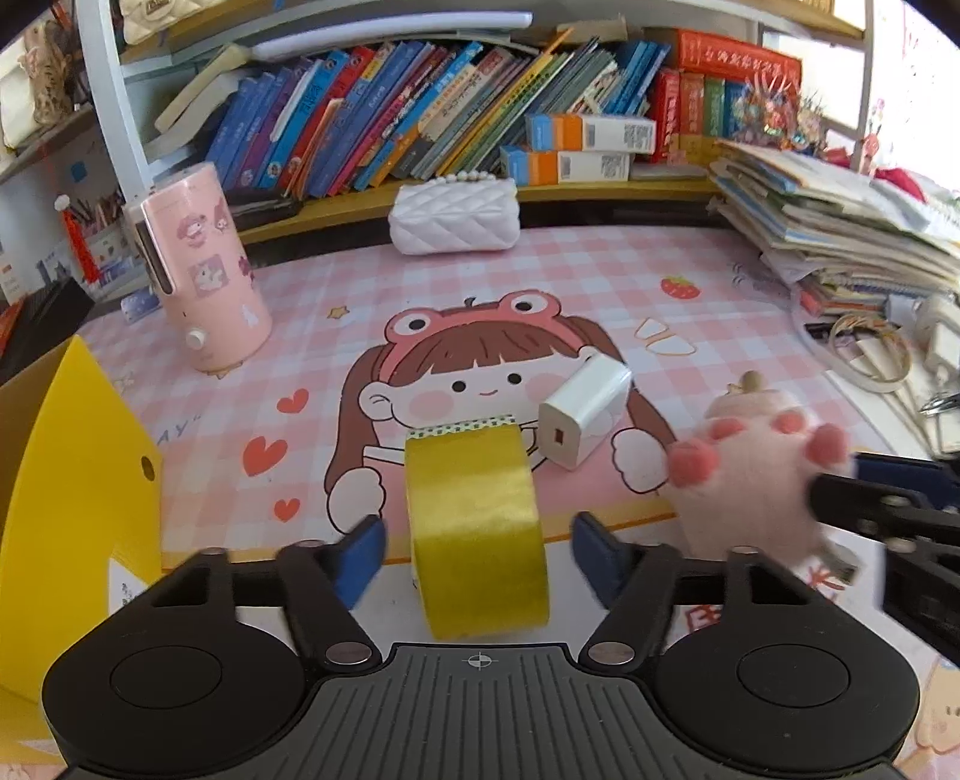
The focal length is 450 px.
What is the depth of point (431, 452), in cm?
15.4
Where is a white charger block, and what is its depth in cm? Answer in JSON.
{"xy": [582, 417], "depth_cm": 21.2}
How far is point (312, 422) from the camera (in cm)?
28.1
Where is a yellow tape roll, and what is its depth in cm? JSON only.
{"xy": [477, 528], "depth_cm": 13.8}
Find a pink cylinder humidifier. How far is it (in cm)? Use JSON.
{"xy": [201, 270], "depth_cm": 27.3}
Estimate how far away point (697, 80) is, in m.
0.43
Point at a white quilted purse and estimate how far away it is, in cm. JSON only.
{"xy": [453, 219], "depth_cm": 38.2}
